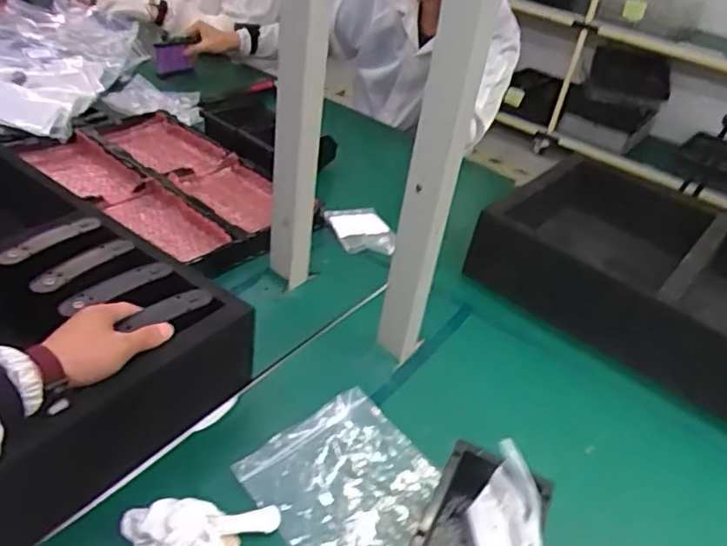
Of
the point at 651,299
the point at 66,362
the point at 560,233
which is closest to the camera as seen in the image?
the point at 66,362

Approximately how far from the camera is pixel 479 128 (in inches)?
54.32

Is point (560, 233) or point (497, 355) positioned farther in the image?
point (560, 233)

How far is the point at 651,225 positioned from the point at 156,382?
93.9cm

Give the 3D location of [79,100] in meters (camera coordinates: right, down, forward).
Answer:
(-0.576, -0.350, 1.235)

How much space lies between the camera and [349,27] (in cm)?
164.1

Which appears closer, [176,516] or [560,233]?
[176,516]

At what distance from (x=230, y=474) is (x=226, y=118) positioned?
840mm

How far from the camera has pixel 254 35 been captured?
70.49 inches

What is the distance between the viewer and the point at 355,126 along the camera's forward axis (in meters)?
1.58

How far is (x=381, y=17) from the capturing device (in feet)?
4.98

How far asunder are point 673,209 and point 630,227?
7.9cm

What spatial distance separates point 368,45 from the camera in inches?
64.64

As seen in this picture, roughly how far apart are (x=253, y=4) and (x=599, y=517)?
167.1 centimetres

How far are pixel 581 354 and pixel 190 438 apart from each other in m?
0.53

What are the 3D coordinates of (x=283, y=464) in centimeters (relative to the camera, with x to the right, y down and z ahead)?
(-8.4, 20.1, 63.7)

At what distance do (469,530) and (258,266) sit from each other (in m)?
0.50

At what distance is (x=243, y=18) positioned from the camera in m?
1.86

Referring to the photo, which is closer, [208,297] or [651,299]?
[208,297]

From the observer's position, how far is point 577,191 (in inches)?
43.53

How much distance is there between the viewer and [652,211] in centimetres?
111.6

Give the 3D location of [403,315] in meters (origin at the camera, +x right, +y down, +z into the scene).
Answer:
(0.051, 0.053, 0.762)

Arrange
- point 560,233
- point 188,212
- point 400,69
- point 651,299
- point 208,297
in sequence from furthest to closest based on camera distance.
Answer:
1. point 400,69
2. point 560,233
3. point 188,212
4. point 651,299
5. point 208,297
